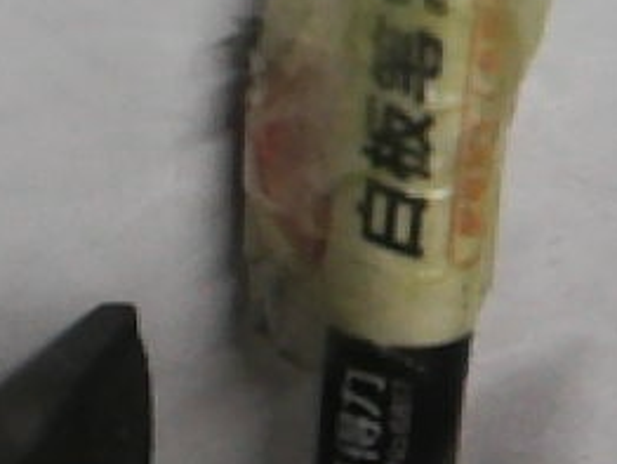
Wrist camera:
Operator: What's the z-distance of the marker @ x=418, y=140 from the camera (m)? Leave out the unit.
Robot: 0.092
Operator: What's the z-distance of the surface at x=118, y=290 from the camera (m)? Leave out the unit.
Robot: 0.124
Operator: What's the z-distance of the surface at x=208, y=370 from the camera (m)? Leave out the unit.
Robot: 0.131
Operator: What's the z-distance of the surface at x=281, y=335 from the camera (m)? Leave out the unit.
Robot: 0.114
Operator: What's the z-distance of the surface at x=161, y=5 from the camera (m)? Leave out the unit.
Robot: 0.112
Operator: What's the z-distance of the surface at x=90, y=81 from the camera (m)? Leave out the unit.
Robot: 0.113
